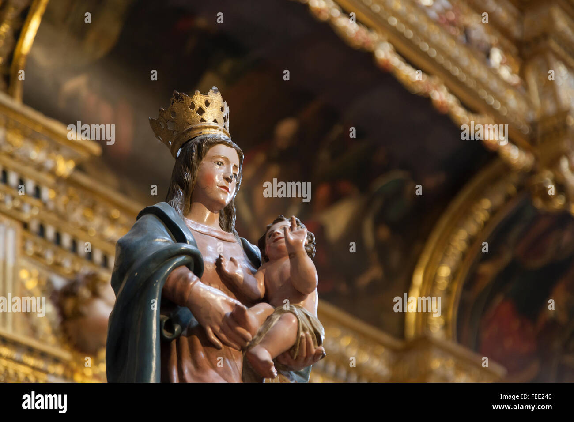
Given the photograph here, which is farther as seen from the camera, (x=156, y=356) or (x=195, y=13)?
(x=195, y=13)

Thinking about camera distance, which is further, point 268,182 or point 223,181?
point 268,182

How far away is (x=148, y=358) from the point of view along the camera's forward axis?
8.73 feet

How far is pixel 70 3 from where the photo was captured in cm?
745

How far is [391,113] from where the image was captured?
1005 centimetres

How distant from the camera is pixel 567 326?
13.9m

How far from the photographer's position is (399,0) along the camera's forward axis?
9000mm

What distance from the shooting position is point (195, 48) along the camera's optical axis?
8484mm

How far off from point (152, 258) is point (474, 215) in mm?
8892

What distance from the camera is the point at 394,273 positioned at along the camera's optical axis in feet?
37.0

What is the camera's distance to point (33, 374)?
664cm

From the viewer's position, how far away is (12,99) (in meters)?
7.12

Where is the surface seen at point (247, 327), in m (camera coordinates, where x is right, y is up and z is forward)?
(-0.12, -0.37, 2.78)

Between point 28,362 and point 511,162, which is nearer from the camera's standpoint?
point 28,362

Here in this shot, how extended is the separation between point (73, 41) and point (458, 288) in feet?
20.2

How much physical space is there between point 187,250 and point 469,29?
27.7 ft

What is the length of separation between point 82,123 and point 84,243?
1.16 metres

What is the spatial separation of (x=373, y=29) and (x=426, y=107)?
5.49 feet

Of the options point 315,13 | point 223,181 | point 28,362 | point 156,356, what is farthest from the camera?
point 315,13

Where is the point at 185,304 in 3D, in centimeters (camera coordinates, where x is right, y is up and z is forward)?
(-32, -30, 279)

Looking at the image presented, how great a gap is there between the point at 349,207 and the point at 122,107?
340 cm

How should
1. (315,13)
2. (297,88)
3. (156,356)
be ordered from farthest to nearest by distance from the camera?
(297,88)
(315,13)
(156,356)

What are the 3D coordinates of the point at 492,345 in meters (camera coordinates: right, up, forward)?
(2.92, -1.92, 12.52)
